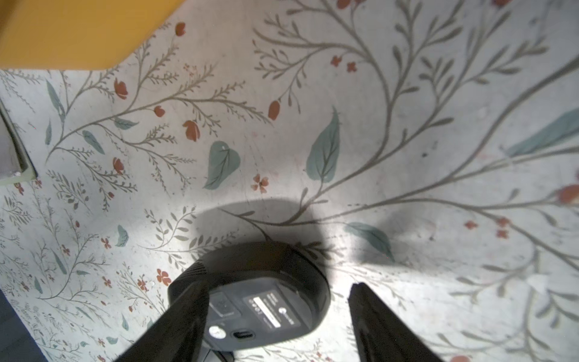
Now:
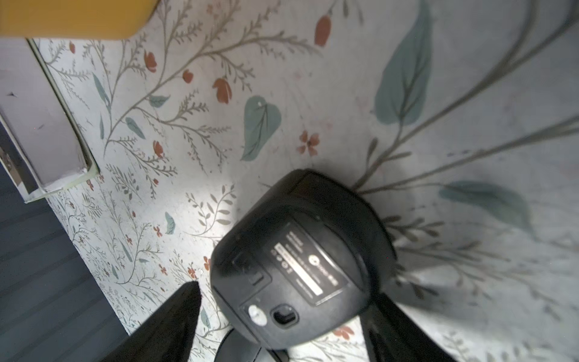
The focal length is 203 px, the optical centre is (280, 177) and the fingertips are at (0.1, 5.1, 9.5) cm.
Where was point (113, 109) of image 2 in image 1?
[68, 119]
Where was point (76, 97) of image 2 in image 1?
[17, 97]
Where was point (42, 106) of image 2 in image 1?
out of view
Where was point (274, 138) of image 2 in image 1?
[233, 175]
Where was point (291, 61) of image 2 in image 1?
[250, 123]
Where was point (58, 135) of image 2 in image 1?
out of view
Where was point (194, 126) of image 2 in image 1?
[161, 153]
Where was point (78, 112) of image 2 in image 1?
[18, 112]
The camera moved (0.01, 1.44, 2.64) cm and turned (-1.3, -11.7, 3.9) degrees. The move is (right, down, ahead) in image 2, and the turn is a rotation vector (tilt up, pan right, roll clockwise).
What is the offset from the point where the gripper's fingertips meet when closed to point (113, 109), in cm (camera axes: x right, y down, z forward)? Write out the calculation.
Match in image 1: (68, 119)
Lens distortion: small
Corrected for the turn = (68, 119) rotated by (1.3, 11.7, -3.9) degrees = (137, 135)
Parallax in y = 135 - 109 = 26 px
Pixels from centre = 135 - 177 = -42 px
Depth = (focal length · move down - pixels from centre · move ahead) / parallax = (203 · 1.44 - (-42) · 2.64) / 26 = (292.32 - (-110.88)) / 26 = 403.2 / 26 = 15.5 cm
Right of the camera ≈ -12.8 cm
Down from the camera ≈ -4.9 cm
From the fingertips = (right, down, depth) - fingertips = (-12.8, -4.9, 15.5) - (0.1, 5.1, 9.5) = (-12.9, -10.0, 6.0) cm
Between the fingers? no
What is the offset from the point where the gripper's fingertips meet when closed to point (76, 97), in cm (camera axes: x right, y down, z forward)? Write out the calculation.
Match in image 1: (17, 97)
Lens distortion: small
Corrected for the turn = (17, 97) rotated by (1.3, 11.7, -3.9) degrees = (101, 122)
Parallax in x = 101 - 76 = 25 px
Pixels from centre = 101 - 280 = -179 px
Depth = (focal length · move right - pixels from centre · move ahead) / parallax = (203 · 0.01 - (-179) · 2.64) / 25 = (2.03 - (-472.56)) / 25 = 474.59 / 25 = 19.0 cm
Right of the camera ≈ -19.2 cm
Down from the camera ≈ -7.0 cm
From the fingertips = (right, down, depth) - fingertips = (-19.2, -7.0, 19.0) - (0.1, 5.1, 9.5) = (-19.3, -12.1, 9.5) cm
Between the fingers? no
